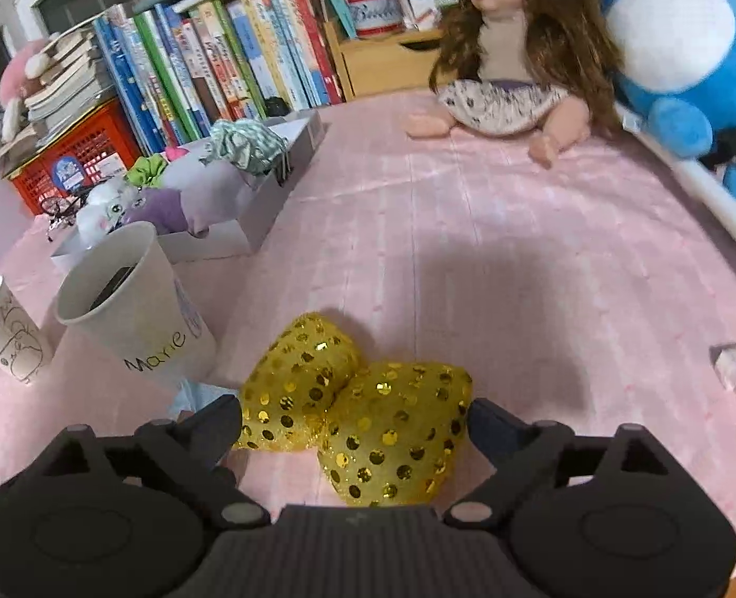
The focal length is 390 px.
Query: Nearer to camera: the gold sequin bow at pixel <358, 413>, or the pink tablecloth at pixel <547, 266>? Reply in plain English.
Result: It looks like the gold sequin bow is nearer.
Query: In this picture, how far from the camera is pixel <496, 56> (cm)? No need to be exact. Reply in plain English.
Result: Maybe 32 cm.
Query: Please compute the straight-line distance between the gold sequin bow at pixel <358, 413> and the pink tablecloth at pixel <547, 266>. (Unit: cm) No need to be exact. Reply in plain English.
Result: Estimated: 16 cm.
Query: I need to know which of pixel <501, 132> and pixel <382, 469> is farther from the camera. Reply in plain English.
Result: Pixel <501, 132> is more distant.
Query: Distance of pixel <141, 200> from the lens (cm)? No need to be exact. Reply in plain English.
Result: It's 33 cm away.
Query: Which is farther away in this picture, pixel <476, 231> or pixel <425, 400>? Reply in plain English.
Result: Pixel <476, 231> is deeper.
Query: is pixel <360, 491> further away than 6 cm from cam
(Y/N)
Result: Y
